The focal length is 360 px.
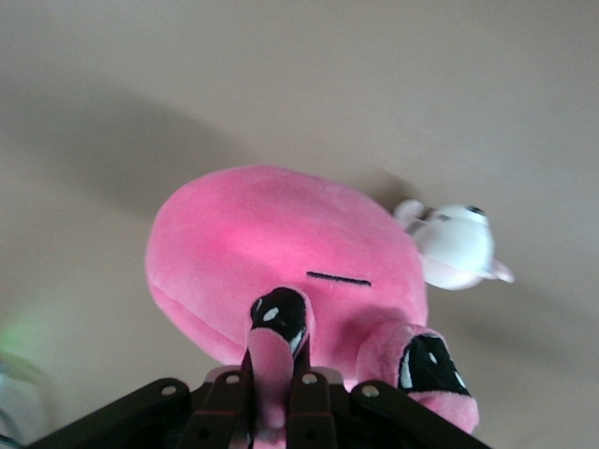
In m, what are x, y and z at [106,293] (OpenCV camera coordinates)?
(-0.313, 0.103, 0.575)

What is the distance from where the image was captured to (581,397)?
0.780 metres

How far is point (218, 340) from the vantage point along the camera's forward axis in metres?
0.173

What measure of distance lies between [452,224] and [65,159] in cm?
52.1

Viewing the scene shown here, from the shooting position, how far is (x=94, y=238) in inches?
21.30

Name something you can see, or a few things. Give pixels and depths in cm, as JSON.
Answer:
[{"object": "toy", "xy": [282, 253], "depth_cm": 18.1}]

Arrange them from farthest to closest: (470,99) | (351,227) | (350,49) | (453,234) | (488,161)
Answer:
1. (488,161)
2. (470,99)
3. (350,49)
4. (453,234)
5. (351,227)

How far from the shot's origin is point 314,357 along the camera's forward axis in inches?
6.58

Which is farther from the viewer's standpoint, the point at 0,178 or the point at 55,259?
the point at 55,259

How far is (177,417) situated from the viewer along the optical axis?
0.108m

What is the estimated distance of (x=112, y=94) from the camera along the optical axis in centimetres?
47.2

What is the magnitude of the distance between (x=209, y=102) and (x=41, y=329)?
1.513 ft

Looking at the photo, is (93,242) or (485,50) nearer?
(485,50)

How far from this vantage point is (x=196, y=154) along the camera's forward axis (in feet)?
1.679

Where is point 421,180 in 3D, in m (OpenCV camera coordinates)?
(0.184, -0.075, 0.560)

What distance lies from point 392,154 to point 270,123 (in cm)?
18.7

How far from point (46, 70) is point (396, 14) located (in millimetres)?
454

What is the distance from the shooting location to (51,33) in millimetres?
440
